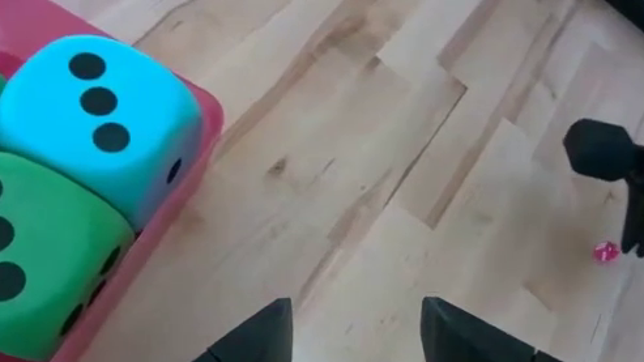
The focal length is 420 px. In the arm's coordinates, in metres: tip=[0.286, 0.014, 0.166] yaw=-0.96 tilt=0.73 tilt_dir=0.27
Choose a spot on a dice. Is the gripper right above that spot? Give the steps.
Dice: pixel (99, 115)
Going straight down, the gripper lands at: (258, 357)
Error right in the picture ≈ -0.096 m
Error up in the picture ≈ 0.109 m
Picture right, in the arm's axes = (cos(yaw), sin(yaw)) = (cos(-0.96), sin(-0.96)) = (0.574, -0.819)
Picture up, in the arm's axes = (-sin(yaw), cos(yaw)) = (0.819, 0.574)
Move = error right × picture right + error up × picture up = -0.096 × (0.574, -0.819) + 0.109 × (0.819, 0.574) = (0.034, 0.141) m
New position = tip + move = (0.286, 0.014) + (0.034, 0.141) = (0.320, 0.155) m
Distance to move = √(0.034² + 0.141²) = 0.145 m
Lined up (within 0.02 m)? 0.145 ≥ 0.02, so no
